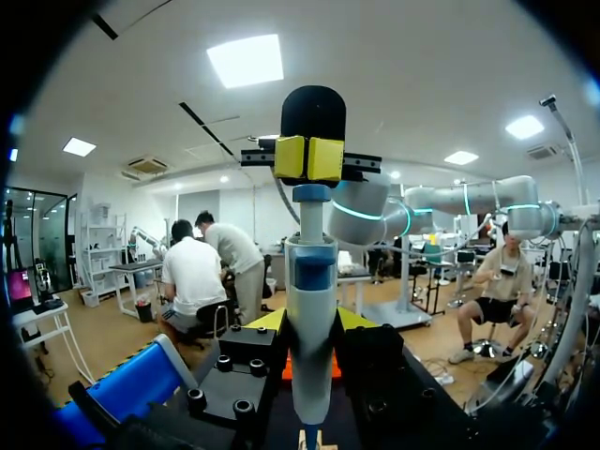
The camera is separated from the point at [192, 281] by 120.8 centimeters.
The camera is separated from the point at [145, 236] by 194.6 centimeters.
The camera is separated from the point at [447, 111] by 170.7 centimeters.
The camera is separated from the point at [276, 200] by 532.3 centimeters.
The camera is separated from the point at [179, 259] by 120.3 centimeters.
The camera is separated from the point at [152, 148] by 225.5 centimeters.
